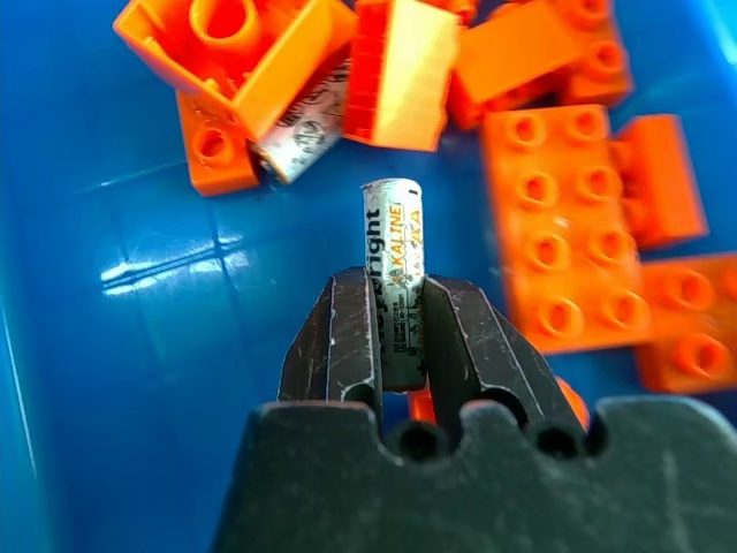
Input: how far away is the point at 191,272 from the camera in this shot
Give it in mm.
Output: Around 116 mm.
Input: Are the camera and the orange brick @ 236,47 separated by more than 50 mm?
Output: Yes.
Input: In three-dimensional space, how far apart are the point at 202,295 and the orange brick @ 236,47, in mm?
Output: Around 59 mm.
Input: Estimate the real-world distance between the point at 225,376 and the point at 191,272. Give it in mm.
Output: Around 28 mm.
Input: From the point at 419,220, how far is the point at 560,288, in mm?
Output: Around 36 mm.
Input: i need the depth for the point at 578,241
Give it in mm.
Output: Around 105 mm.
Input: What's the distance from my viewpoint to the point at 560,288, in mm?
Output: Around 102 mm.
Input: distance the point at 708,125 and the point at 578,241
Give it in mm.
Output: Around 53 mm.
